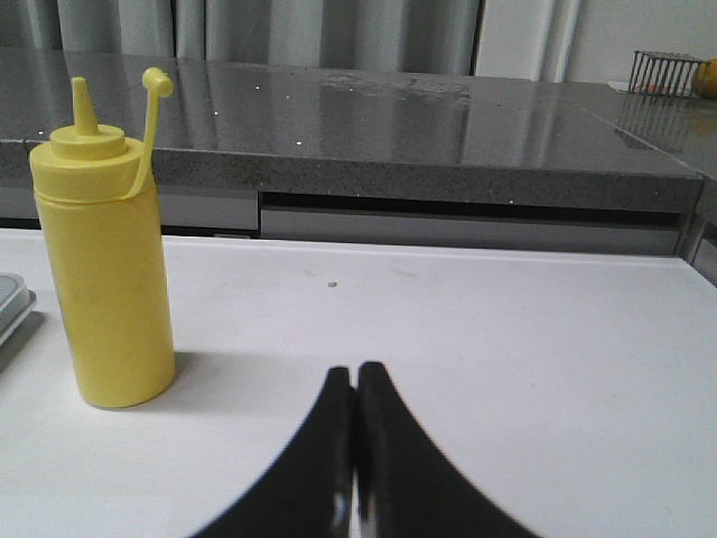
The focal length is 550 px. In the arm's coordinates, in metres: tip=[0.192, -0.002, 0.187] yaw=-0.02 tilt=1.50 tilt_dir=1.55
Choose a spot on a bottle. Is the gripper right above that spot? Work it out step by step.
Bottle: pixel (95, 191)
Going straight down, the gripper lands: below the image
Gap right in the image ≈ -0.143 m
Gap up in the image ≈ 0.190 m
Image right, in the arm's axes = (cos(yaw), sin(yaw)) = (cos(-0.02), sin(-0.02)) = (1.000, -0.020)
Image up, in the arm's axes = (-sin(yaw), cos(yaw)) = (0.020, 1.000)
Move = gap right × image right + gap up × image up = -0.143 × (1.000, -0.020) + 0.190 × (0.020, 1.000) = (-0.139, 0.193) m
Goal = tip + move = (0.192, -0.002) + (-0.139, 0.193) = (0.053, 0.191) m
Length of the move = √((-0.139)² + 0.193²) = 0.238 m
Lined up (within 0.02 m)? 0.238 ≥ 0.02, so no
